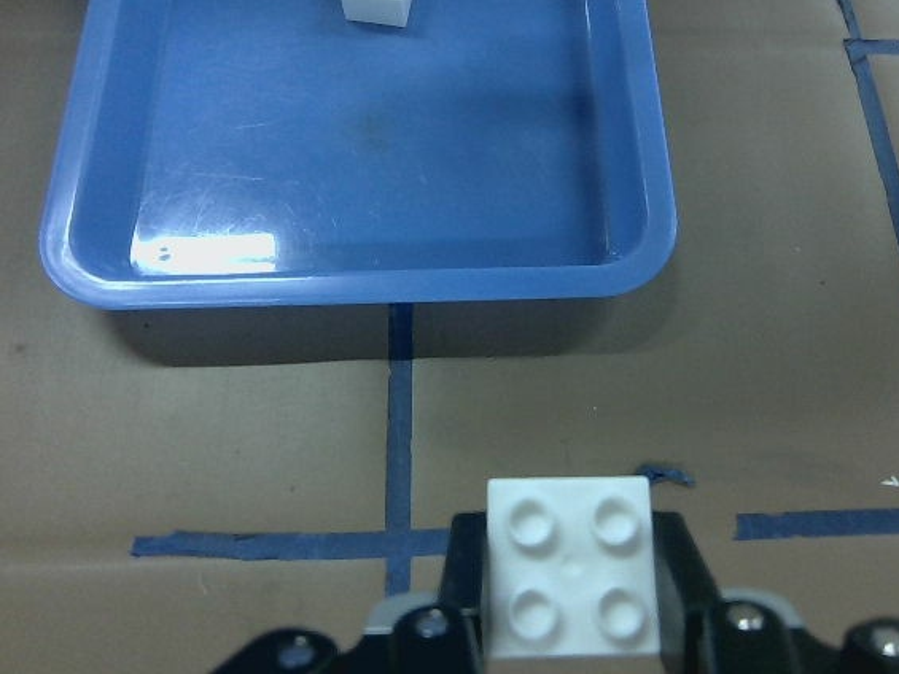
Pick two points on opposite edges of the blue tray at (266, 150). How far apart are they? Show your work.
Physical span ≈ 26.2 cm
Edges: (67, 109), (659, 109)
Span in the image = 659 - 67 = 592 px
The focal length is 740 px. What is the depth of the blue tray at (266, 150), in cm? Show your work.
Distance from the camera = focal length × physical span / span in the image = 740 × 26.2 / 592 = 32.8 cm
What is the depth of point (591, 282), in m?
0.300
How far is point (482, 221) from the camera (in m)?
0.345
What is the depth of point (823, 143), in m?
0.370
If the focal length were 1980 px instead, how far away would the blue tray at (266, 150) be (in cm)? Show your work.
Distance from the camera = focal length × physical span / span in the image = 1980 × 26.2 / 592 = 87.6 cm
